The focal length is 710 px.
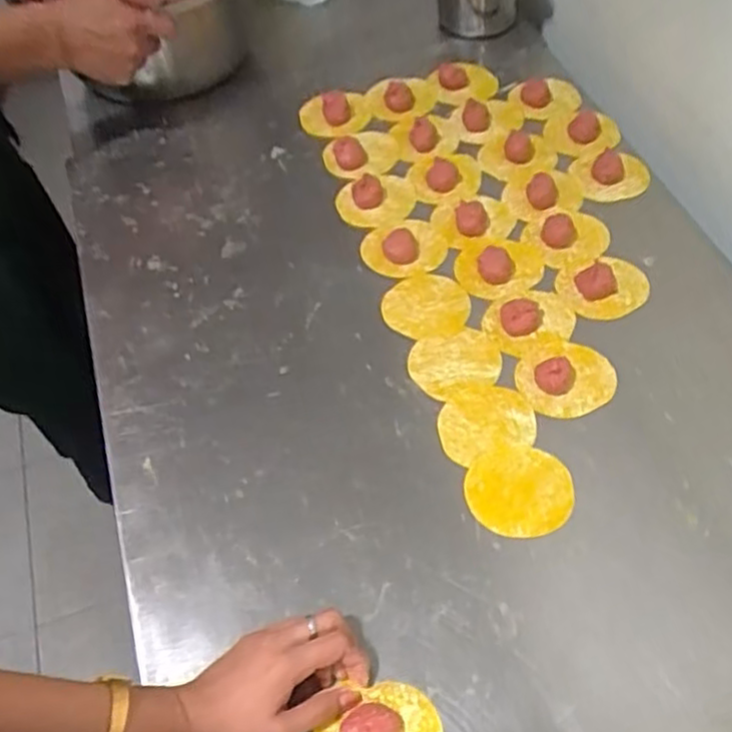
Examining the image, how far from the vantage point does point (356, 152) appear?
839mm

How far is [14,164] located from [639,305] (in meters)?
0.77

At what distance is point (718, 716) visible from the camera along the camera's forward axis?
416 millimetres

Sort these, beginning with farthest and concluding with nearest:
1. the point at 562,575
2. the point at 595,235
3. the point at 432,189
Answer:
the point at 432,189 > the point at 595,235 > the point at 562,575

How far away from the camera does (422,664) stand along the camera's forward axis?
18.63 inches

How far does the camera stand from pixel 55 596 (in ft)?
5.31

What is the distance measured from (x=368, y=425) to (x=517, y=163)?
0.36m

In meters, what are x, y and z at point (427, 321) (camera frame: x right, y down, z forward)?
(0.059, -0.039, 0.684)

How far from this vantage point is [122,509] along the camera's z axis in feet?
1.93

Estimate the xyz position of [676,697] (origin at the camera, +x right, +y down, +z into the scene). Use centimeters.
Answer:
(20.6, 21.9, 42.7)

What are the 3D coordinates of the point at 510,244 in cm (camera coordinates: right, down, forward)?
(14.5, -11.7, 72.3)

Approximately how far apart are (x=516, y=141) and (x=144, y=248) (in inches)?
16.60

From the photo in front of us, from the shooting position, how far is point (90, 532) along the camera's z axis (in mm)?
1614

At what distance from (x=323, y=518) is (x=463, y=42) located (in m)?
0.65

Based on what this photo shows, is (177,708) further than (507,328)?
No

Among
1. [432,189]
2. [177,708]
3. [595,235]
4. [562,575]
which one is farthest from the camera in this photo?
[432,189]

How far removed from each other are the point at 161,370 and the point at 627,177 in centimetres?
50.9

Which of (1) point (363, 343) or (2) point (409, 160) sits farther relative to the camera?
(2) point (409, 160)

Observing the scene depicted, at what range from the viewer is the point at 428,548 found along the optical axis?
52.2 cm

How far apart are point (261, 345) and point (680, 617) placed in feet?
1.43

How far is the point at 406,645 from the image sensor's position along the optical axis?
1.589ft

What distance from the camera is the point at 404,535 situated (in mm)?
532

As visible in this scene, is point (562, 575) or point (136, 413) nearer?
point (562, 575)
